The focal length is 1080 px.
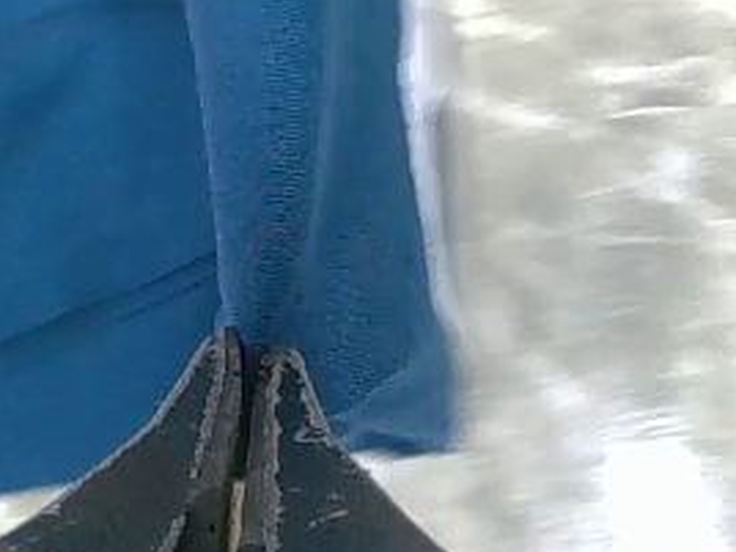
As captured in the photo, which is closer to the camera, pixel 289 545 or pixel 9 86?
pixel 289 545

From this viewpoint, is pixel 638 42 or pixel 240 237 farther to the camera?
pixel 638 42

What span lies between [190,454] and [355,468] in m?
0.016

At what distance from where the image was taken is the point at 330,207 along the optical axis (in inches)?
6.48

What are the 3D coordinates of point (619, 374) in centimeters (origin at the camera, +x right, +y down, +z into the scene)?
(7.7, 3.0, 33.8)

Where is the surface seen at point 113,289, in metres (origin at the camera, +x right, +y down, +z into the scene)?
(-0.078, 0.004, 0.328)

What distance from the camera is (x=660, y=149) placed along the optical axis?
34.8 centimetres

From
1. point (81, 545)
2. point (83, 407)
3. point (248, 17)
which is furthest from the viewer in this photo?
point (83, 407)

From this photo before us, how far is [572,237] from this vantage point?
0.344 m

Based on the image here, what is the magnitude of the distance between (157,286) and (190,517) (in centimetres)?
24.8

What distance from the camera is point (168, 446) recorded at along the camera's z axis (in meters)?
0.104

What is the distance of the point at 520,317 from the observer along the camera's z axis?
1.119ft

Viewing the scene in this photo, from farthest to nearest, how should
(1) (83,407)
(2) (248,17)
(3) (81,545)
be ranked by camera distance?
(1) (83,407) → (2) (248,17) → (3) (81,545)

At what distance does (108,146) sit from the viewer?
335 mm

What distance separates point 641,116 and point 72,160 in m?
0.182

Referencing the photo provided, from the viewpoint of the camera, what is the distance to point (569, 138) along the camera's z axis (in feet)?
1.144

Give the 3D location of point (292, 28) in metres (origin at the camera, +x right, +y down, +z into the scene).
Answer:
(-0.011, -0.035, 0.153)

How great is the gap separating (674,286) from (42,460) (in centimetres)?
20.2

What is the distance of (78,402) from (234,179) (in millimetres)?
192

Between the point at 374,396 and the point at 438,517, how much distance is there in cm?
16.4

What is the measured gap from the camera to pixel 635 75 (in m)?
0.351

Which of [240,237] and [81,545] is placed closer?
[81,545]

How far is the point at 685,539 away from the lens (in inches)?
13.03
